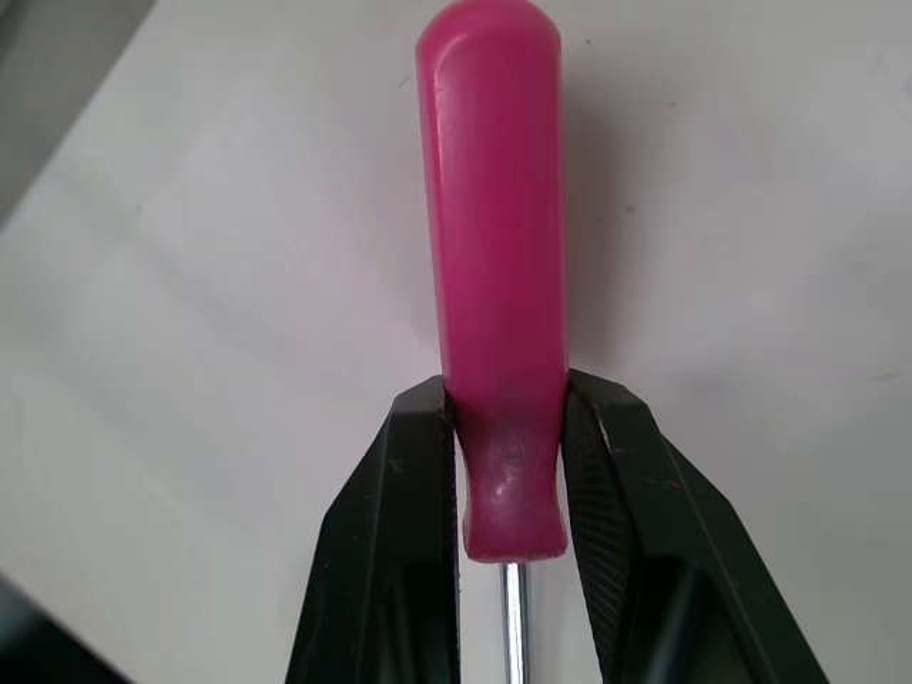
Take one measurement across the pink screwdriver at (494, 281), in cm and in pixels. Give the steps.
True size ≈ 1.9 cm
Opposite edges: (435, 282), (563, 280)
Size in the image = sqrt((563 - 435)^2 + (282 - 280)^2) = 128 px
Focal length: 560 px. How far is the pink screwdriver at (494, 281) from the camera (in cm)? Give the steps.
Distance from the camera = focal length * true size / size in the image = 560 * 1.9 / 128 = 8.3 cm
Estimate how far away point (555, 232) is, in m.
0.081
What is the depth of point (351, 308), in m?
0.109
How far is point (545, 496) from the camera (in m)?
0.092
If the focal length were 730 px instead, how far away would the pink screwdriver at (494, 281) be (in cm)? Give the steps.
Distance from the camera = focal length * true size / size in the image = 730 * 1.9 / 128 = 10.8 cm
